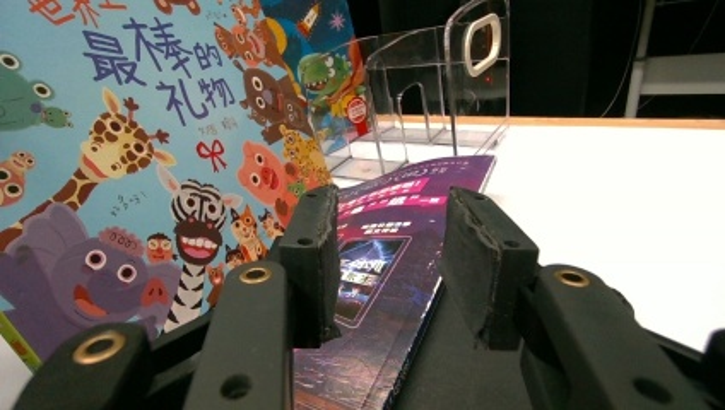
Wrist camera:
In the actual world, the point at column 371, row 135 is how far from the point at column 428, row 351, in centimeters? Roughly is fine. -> 38
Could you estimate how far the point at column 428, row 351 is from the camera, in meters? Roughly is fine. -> 0.15
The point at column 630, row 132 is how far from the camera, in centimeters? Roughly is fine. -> 37
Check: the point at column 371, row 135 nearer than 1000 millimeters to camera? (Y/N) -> Y
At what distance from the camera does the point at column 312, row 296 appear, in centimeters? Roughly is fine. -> 8
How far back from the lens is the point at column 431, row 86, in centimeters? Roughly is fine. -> 41
